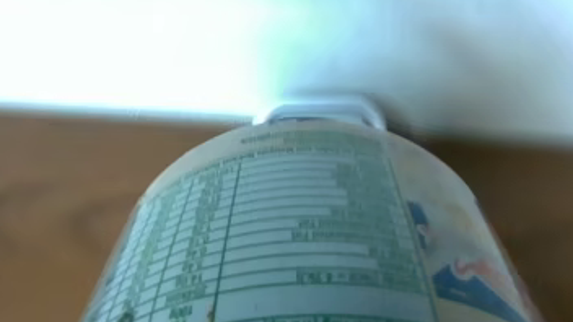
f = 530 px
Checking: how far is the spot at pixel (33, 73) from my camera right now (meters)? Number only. 0.441
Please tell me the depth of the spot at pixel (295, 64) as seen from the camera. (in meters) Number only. 0.383
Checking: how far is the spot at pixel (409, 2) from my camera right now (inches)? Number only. 13.1
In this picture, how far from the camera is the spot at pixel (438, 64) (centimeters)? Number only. 36.9
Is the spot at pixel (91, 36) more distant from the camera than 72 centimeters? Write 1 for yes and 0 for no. 0
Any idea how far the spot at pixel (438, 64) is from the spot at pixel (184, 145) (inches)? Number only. 8.5
